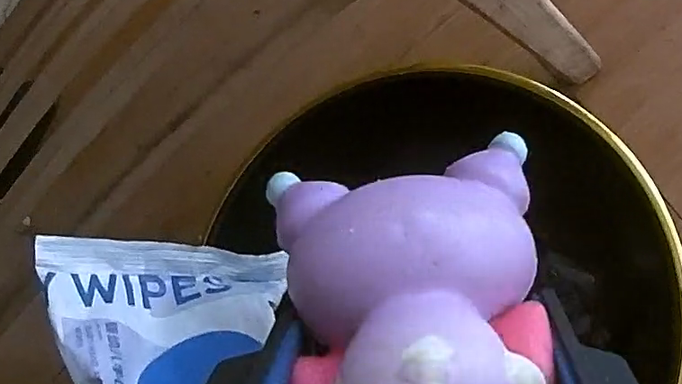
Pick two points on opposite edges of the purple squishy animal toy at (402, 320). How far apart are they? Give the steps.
True size ≈ 4.6 cm
Opposite edges: (311, 332), (535, 303)
Size in the image = √((535 − 311)² + (332 − 303)²) = 226 px
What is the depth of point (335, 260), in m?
0.106
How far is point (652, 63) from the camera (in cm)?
54.5
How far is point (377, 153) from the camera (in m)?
0.318
